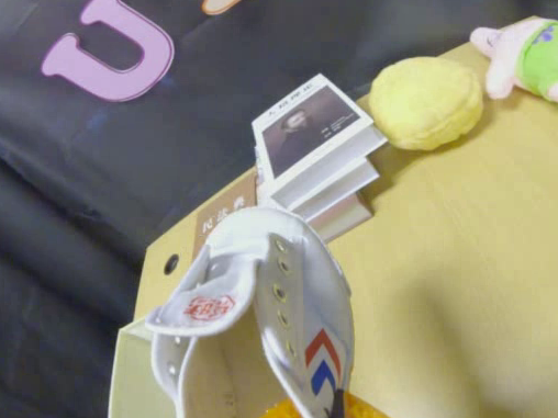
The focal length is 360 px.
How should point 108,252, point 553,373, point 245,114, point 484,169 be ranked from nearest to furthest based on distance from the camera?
point 553,373, point 484,169, point 245,114, point 108,252

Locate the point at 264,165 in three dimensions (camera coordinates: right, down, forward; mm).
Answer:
(-23, -75, 530)

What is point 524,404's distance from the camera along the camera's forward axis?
0.213 m

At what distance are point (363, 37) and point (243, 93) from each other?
312 millimetres

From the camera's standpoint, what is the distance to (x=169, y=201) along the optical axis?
1.033 m

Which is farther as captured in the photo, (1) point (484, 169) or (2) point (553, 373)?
(1) point (484, 169)

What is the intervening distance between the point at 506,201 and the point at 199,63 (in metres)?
0.712

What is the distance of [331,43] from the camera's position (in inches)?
28.53

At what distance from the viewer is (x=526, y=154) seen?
1.222ft

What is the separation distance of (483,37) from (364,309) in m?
0.557

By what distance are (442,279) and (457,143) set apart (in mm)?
230

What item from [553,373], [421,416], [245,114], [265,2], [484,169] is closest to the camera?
[553,373]

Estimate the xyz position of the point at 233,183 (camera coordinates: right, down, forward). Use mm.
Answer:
(-95, -61, 742)

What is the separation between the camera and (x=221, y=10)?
0.665m

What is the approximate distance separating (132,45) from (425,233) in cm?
77.7

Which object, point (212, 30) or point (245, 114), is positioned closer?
point (212, 30)

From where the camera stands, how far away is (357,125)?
1.439 ft

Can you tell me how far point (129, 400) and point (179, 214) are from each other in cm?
77.2

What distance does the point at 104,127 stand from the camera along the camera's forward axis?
856mm

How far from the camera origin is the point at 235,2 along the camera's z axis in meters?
0.653

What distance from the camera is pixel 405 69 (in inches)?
18.78

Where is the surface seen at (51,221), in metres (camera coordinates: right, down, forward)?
(-0.661, 0.012, 0.894)

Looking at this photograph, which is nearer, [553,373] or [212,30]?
[553,373]
